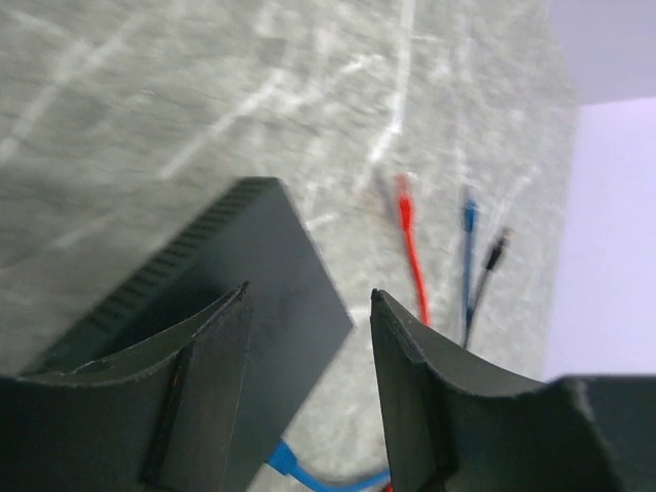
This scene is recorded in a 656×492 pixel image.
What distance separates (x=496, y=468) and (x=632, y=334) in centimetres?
83.5

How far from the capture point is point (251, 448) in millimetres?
172

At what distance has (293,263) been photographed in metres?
0.180

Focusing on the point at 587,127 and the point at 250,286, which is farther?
the point at 587,127

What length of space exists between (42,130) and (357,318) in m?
0.198

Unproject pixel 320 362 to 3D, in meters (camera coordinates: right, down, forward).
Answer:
(-0.003, 0.058, 0.204)

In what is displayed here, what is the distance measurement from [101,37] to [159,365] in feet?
0.391

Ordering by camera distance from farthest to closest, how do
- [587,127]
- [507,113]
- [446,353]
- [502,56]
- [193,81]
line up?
1. [587,127]
2. [507,113]
3. [502,56]
4. [193,81]
5. [446,353]

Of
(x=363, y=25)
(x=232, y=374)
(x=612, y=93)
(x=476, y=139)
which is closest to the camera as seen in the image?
(x=232, y=374)

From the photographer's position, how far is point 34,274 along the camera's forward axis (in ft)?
0.417

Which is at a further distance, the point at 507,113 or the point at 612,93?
the point at 612,93

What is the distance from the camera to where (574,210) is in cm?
77.5

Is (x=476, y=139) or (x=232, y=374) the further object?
(x=476, y=139)

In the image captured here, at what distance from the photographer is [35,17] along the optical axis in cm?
12.0

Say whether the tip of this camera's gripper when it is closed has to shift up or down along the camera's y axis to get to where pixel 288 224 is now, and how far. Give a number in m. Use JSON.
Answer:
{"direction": "up", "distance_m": 0.028}

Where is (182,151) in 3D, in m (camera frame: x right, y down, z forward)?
(-0.058, -0.039, 0.161)

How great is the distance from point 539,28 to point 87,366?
0.623 meters

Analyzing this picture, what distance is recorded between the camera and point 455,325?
0.400m

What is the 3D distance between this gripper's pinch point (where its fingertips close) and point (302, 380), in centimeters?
6.6

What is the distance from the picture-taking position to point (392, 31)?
26.2cm

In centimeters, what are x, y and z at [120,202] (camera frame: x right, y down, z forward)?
(-7.5, -1.7, 14.5)

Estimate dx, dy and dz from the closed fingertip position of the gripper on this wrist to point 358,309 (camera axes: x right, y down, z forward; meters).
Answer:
(0.027, 0.022, 0.118)

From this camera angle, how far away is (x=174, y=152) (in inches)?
6.24

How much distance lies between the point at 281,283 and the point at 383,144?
0.458 feet

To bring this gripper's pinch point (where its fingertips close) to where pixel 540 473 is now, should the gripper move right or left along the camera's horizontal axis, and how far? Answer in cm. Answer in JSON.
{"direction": "right", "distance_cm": 2.7}

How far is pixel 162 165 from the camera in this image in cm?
15.5

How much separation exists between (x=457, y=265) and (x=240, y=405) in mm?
281
